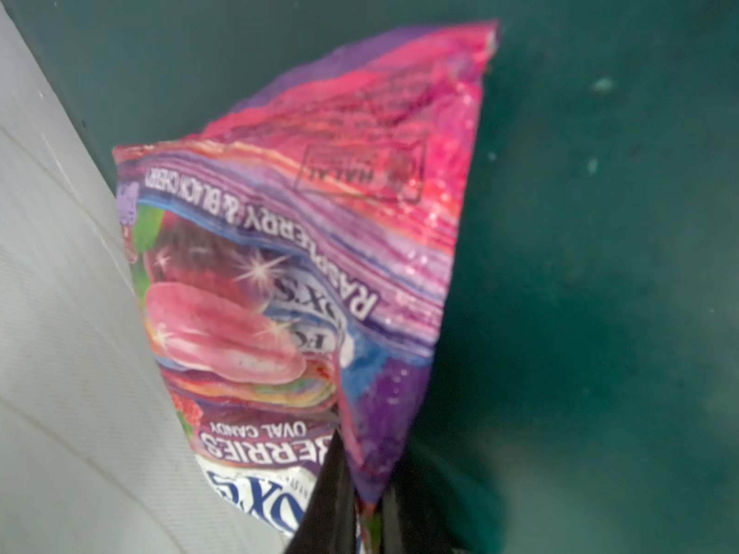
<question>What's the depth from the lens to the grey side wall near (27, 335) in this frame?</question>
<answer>I'd say 161 millimetres.</answer>
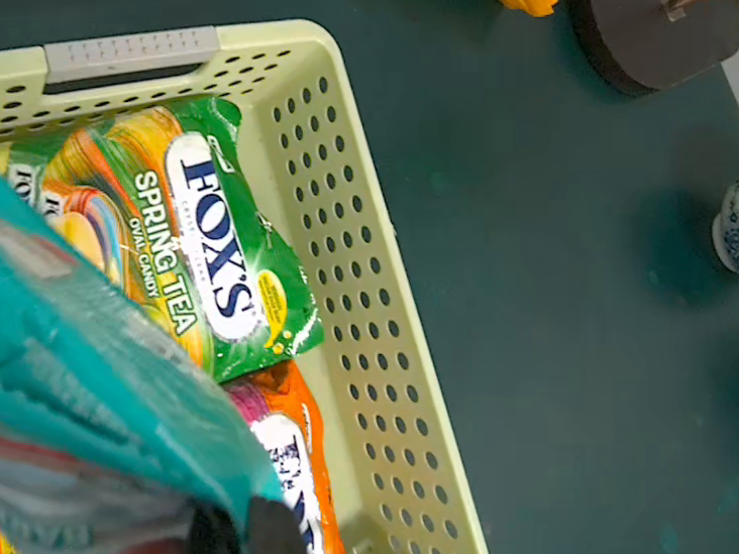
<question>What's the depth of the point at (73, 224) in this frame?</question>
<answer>I'd say 279 millimetres.</answer>
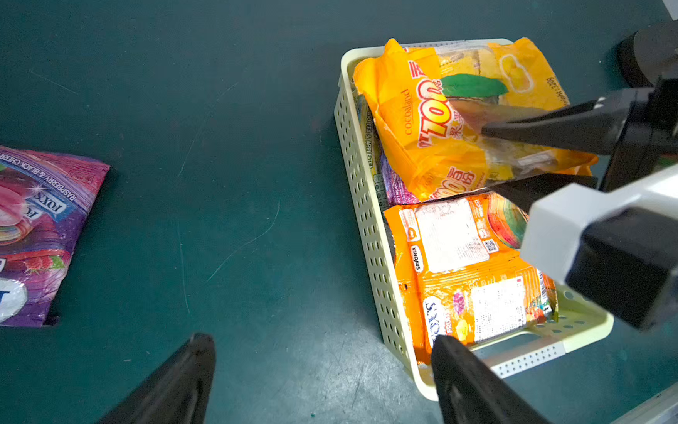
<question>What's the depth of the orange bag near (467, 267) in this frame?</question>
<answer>I'd say 250 millimetres.</answer>
